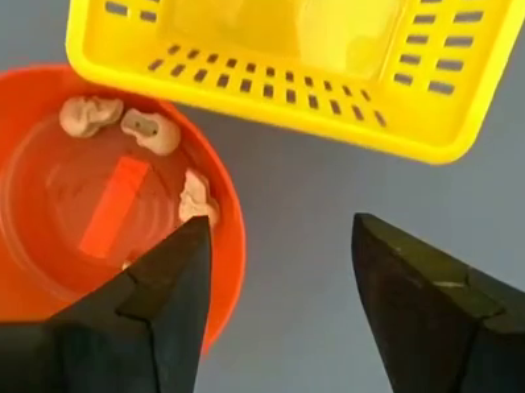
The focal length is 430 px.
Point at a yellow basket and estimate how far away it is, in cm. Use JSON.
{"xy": [323, 33], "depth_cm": 16.1}
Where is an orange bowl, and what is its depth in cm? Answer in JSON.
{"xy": [4, 181], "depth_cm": 17.8}
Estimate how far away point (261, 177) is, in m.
0.179
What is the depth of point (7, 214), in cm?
18.1
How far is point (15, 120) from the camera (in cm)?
16.1
